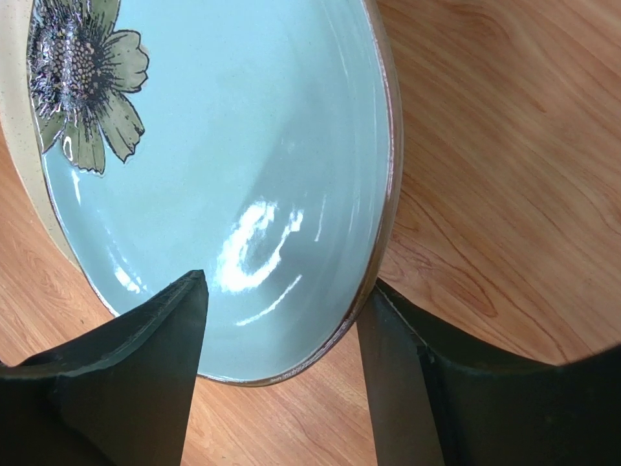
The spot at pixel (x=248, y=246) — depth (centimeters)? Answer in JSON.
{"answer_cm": 17.4}
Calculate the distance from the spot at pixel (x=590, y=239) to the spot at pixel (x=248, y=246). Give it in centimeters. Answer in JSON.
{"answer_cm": 12.3}
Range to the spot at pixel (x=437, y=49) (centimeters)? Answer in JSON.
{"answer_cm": 14.5}
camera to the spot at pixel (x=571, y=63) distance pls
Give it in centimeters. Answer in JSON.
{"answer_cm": 13.1}
